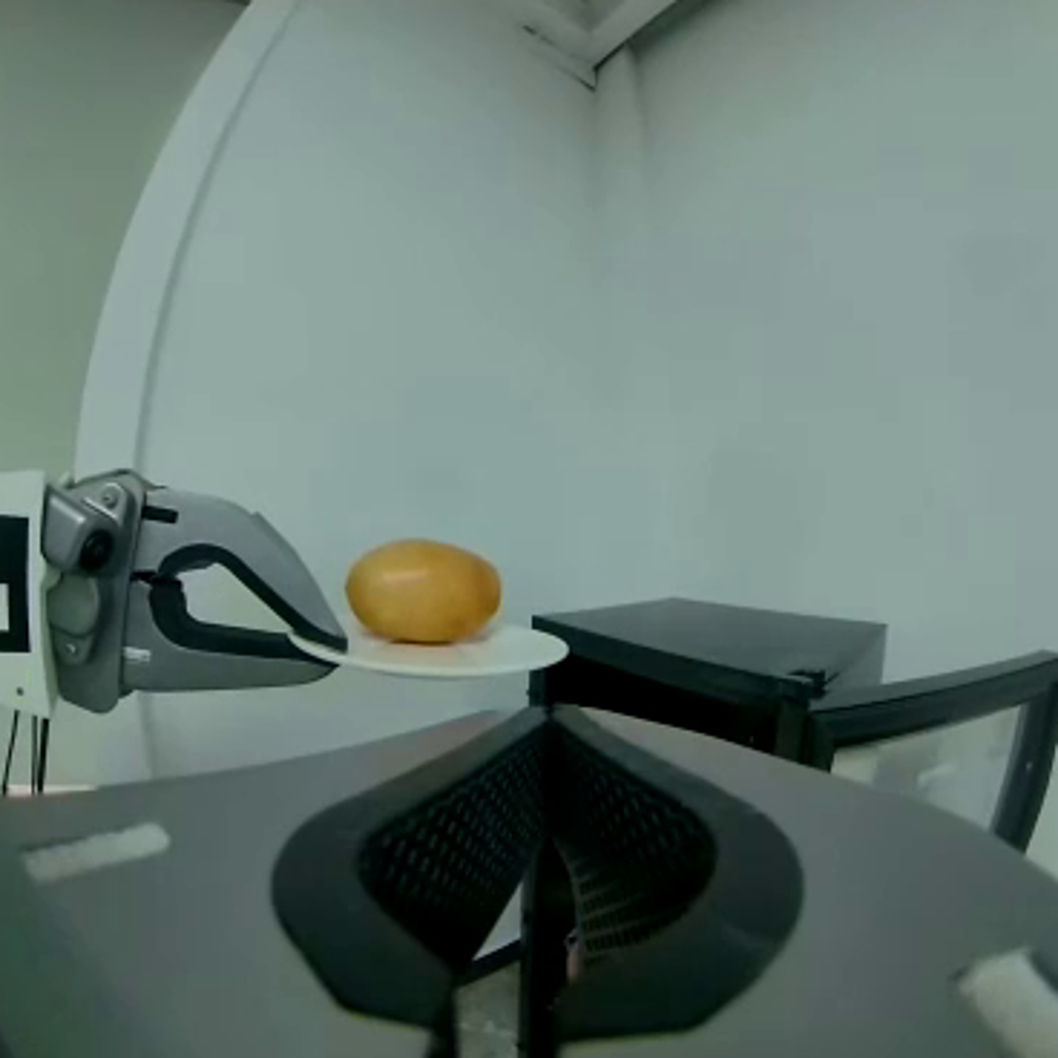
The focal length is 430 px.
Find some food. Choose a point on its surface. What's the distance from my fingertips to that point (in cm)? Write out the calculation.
Where the fingertips would meet: pixel (530, 713), depth ≈ 10.7 cm
Food: pixel (412, 587), depth ≈ 22.5 cm
Forward = object depth - fingertip depth = 22.5 - 10.7 = 11.8 cm
Right of the fingertips ≈ -7.1 cm
Down from the fingertips ≈ -1.1 cm
Distance = √(forward² + right² + down²) = √(11.8² + (-7.1)² + (-1.1)²) = 13.8 cm
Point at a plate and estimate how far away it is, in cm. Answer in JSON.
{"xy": [501, 659], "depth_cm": 20.2}
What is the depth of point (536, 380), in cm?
93.0
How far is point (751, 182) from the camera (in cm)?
79.6
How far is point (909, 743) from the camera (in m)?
0.283
